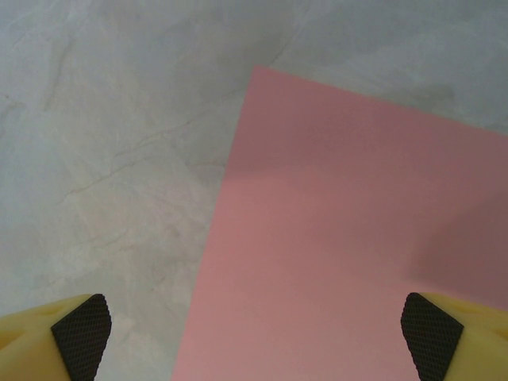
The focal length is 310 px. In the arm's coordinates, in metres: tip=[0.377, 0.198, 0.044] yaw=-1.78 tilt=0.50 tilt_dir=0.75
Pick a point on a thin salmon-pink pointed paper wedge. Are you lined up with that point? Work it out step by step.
Thin salmon-pink pointed paper wedge: pixel (360, 202)
Spot straight below the gripper: (287, 267)
Offset right in the picture ~ 0.026 m
Offset up in the picture ~ 0.029 m
Picture right, in the arm's axes = (cos(yaw), sin(yaw)) = (cos(-1.78), sin(-1.78)) = (-0.208, -0.978)
Picture up, in the arm's axes = (-sin(yaw), cos(yaw)) = (0.978, -0.208)
Move = offset right * picture right + offset up * picture up = 0.026 * (-0.208, -0.978) + 0.029 * (0.978, -0.208) = (0.023, -0.031) m
Target = tip + move = (0.377, 0.198) + (0.023, -0.031) = (0.400, 0.167) m
Distance to move = sqrt(0.023**2 + (-0.031)**2) = 0.039 m
Lined up (within 0.02 m)? 0.039 >= 0.02, so no
